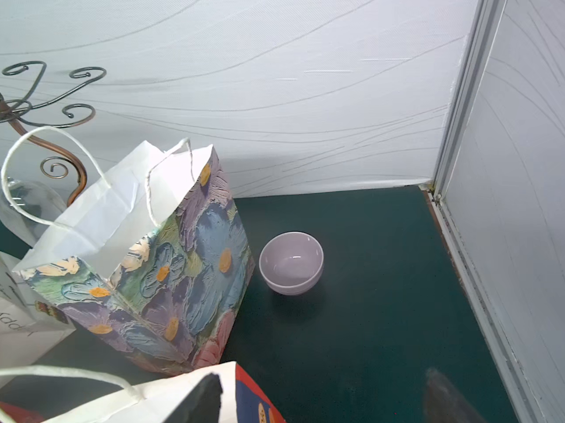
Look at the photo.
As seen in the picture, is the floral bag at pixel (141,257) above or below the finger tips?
above
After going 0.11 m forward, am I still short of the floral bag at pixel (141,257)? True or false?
true
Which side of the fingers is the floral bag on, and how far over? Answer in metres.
0.184 m left
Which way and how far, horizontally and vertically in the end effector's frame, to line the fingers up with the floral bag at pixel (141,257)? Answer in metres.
0.184 m left and 0.078 m down
